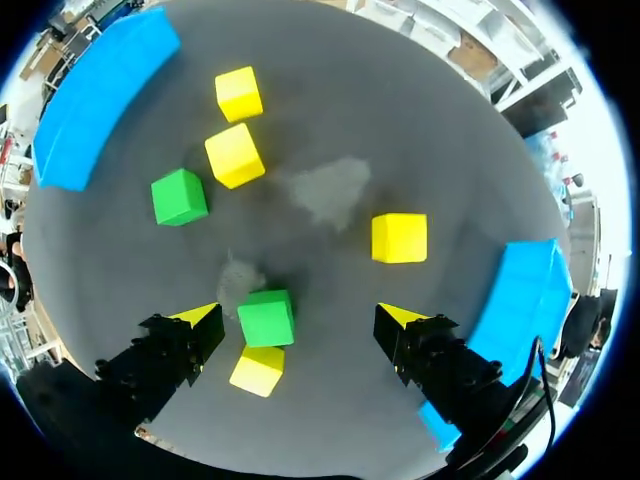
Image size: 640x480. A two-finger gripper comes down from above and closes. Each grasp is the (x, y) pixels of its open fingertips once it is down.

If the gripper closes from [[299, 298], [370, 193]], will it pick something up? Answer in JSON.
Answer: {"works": false, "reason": "slips"}

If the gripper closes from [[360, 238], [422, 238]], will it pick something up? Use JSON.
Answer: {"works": true}

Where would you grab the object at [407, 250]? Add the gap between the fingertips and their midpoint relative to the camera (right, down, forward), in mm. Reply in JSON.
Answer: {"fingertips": [[348, 198], [428, 271]], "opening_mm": 81, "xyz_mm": [58, 3, 138]}

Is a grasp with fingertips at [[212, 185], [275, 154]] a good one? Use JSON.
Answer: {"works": true}

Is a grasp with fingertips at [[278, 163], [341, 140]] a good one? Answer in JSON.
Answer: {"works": false, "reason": "misses"}

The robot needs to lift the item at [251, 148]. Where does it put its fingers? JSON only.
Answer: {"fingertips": [[207, 176], [273, 145]]}

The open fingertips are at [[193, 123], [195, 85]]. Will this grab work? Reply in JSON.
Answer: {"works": false, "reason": "misses"}

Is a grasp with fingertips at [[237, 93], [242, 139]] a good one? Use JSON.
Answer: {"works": false, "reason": "finger_hits_object"}

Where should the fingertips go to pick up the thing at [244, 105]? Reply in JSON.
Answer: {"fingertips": [[211, 109], [273, 90]]}

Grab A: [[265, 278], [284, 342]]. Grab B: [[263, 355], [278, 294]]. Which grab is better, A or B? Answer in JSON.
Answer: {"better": "A", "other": "finger_hits_object"}

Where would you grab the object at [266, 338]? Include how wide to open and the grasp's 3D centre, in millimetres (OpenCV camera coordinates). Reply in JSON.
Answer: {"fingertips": [[235, 315], [309, 309]], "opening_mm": 52, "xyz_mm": [-25, 54, 136]}

